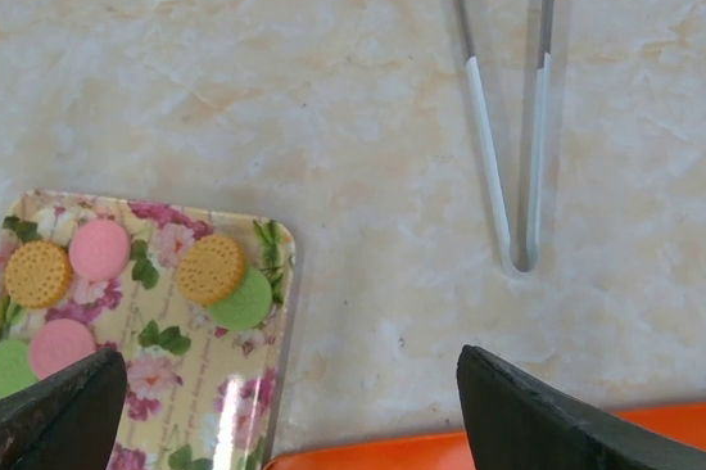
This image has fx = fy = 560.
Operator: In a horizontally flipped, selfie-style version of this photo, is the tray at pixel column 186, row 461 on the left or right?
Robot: Right.
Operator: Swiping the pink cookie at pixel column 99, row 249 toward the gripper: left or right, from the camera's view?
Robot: Right.
